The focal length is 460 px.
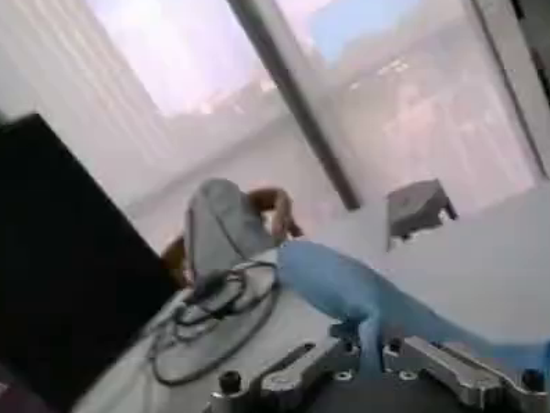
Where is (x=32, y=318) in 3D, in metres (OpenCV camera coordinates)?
(-0.287, 0.134, 0.587)

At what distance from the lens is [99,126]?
6.703 ft

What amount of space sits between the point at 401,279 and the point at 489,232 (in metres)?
0.127

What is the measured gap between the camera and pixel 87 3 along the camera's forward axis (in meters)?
1.831

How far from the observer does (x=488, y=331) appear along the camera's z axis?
404 mm

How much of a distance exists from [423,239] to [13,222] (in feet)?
1.760

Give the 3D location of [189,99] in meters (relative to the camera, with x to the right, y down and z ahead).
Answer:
(-0.330, -0.425, 1.891)

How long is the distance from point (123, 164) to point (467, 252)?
5.922 feet

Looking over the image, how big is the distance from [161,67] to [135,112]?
0.234 meters

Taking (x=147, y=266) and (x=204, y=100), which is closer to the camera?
(x=147, y=266)

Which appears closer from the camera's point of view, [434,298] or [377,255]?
[434,298]

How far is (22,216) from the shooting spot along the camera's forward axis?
635mm

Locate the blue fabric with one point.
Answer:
(359,305)

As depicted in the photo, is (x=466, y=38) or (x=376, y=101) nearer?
(x=466, y=38)

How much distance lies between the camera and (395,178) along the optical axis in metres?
1.773

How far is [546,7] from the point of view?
4.013ft

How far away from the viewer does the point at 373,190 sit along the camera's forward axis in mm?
1825

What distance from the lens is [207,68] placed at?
1819 millimetres
